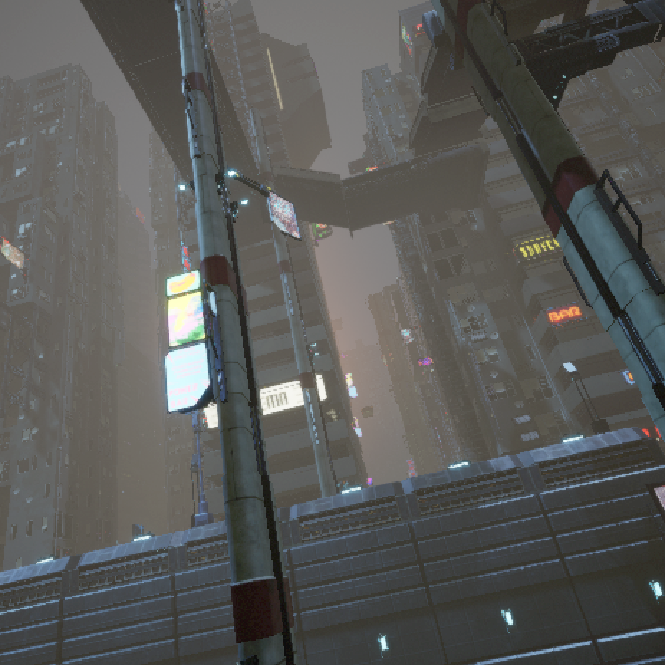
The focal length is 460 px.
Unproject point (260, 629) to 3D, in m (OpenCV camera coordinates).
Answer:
(-1.47, 6.13, 8.91)

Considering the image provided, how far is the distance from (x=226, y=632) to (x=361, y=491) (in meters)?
9.08

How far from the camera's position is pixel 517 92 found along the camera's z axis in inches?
605

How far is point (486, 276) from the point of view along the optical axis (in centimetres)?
4144

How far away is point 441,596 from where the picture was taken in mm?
19475

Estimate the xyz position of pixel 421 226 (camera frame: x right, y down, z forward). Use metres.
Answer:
(8.03, -9.39, 42.84)

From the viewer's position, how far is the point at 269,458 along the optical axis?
35946 millimetres

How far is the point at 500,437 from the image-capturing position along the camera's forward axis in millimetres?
32719

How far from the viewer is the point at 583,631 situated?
60.1 ft

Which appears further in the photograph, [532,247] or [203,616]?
[532,247]

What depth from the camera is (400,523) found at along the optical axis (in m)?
21.6

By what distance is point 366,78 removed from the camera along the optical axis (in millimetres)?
53644

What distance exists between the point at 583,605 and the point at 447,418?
112 ft

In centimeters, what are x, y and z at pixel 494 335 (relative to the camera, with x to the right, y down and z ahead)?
(1287, 40, 3697)

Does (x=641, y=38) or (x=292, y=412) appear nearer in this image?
(x=641, y=38)

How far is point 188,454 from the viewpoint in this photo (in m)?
64.3

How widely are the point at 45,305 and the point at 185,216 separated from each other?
59.3ft

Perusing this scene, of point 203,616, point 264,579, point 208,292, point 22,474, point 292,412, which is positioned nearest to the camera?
point 264,579

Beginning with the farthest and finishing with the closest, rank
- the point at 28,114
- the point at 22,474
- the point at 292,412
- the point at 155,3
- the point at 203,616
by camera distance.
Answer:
the point at 28,114
the point at 22,474
the point at 292,412
the point at 155,3
the point at 203,616

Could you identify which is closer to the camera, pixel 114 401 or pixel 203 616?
pixel 203 616

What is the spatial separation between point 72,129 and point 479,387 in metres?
63.8

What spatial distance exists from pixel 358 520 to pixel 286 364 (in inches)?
814

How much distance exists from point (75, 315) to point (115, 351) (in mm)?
10094
